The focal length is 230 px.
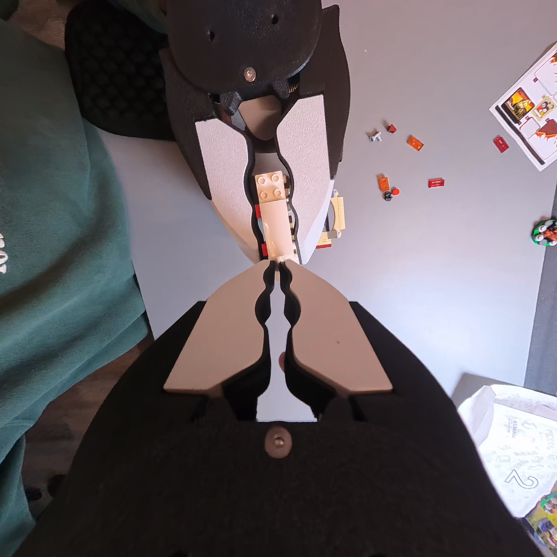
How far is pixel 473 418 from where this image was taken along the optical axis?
0.352 m

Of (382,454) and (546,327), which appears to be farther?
(546,327)

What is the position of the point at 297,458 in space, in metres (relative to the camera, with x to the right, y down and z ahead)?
(0.004, 0.036, 0.047)

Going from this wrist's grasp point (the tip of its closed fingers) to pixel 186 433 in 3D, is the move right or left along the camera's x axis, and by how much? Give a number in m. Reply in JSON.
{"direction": "left", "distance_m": 0.020}

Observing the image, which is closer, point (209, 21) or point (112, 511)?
point (112, 511)

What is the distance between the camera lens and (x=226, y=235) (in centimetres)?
32.5

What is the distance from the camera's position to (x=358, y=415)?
0.059 meters

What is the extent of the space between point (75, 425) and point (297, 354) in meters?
2.139

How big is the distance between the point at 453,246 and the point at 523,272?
0.328 ft

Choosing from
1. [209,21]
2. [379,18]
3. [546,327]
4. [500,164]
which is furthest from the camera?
[546,327]

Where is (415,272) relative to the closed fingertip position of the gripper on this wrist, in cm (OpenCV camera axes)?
(18.9, 0.1, 17.6)

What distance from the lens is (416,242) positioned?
1.014ft

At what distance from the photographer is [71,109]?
0.250 m

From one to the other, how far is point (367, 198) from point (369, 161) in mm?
44

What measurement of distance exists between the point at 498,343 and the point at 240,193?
0.422m

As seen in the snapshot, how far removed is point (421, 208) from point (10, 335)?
1.488 feet

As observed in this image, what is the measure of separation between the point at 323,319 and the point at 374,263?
10.35 inches

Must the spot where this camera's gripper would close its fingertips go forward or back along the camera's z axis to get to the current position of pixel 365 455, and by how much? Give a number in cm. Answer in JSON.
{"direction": "back", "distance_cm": 9.7}

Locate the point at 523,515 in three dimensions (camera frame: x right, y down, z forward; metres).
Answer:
(0.407, 0.394, 0.389)

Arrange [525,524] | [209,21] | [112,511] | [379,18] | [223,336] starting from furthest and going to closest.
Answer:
[525,524] → [379,18] → [209,21] → [223,336] → [112,511]

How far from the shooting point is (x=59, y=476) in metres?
1.640

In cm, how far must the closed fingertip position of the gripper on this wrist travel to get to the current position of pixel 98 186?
28.0

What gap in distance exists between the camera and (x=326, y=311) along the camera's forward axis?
90 millimetres

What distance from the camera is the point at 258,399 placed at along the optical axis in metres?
0.397

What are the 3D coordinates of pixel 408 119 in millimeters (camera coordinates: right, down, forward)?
(151, -185, 272)

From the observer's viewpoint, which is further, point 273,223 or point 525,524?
point 525,524

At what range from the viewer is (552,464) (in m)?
0.343
